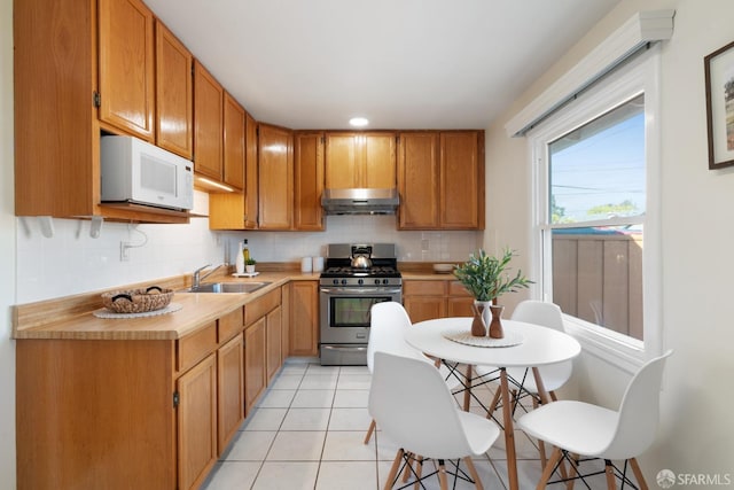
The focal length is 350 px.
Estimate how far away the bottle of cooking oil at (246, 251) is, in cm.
378.3
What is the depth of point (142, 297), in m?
1.720
